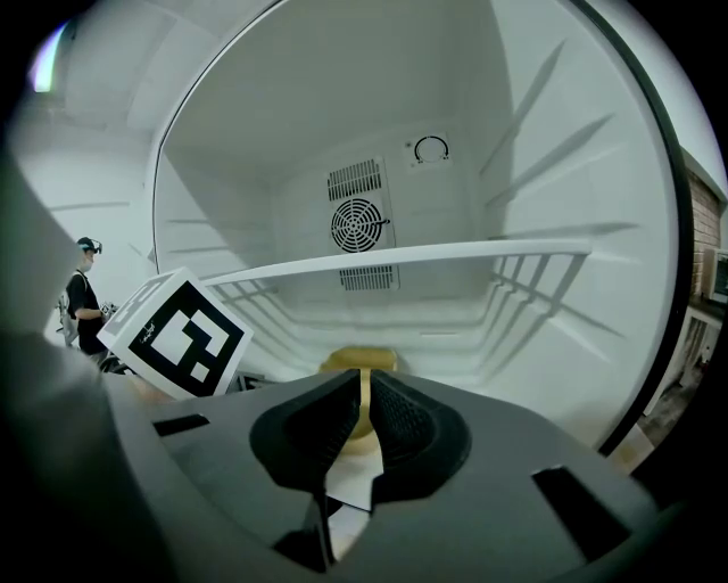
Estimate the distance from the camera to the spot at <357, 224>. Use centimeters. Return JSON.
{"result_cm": 24.8}
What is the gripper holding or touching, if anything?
A thin yellowish object
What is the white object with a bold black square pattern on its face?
It is a cube-shaped visual marker.
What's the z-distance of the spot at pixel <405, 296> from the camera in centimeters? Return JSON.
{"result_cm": 26.0}
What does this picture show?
A wide-angle view from a gripper facing into an open, white, fridge-like compartment, with a person wearing a mask standing in the background on the left.
